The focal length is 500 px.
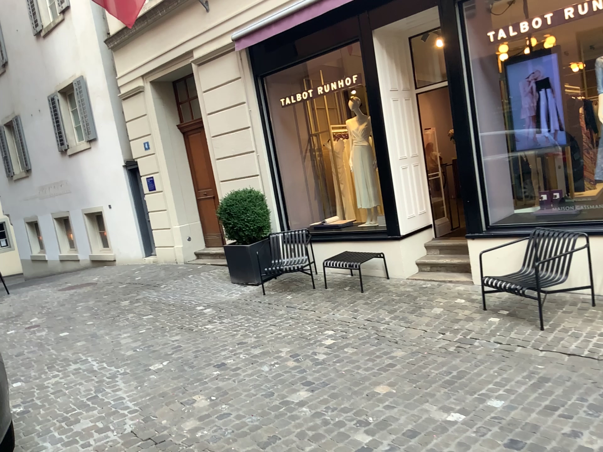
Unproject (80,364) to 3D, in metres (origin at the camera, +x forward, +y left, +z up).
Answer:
(4.79, 2.07, -1.33)

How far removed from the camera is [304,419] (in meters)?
3.23

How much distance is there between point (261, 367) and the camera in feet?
13.9

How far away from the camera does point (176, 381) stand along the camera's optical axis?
4.11 meters

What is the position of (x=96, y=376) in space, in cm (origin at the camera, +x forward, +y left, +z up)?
(440, 176, -133)

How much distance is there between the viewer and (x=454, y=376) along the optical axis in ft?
12.0

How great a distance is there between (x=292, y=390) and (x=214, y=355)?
47.8 inches

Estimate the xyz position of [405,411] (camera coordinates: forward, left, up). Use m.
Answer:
(3.20, -0.70, -1.19)

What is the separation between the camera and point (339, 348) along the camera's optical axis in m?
4.50

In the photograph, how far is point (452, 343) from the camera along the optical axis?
4336 millimetres

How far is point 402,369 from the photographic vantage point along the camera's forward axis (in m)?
3.89

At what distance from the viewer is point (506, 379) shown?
3.56 metres

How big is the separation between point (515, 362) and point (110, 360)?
3641 mm

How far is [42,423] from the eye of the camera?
352cm
